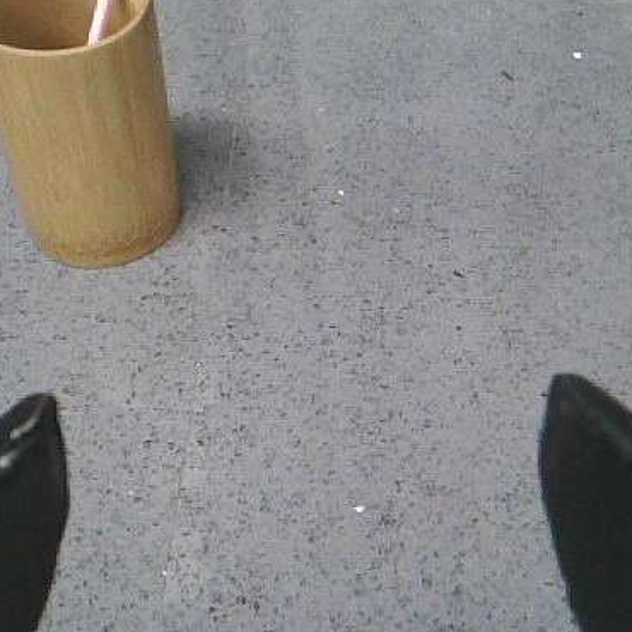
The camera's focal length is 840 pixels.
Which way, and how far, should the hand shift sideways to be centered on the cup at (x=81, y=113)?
9.2 centimeters left

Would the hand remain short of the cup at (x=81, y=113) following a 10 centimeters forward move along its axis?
Yes

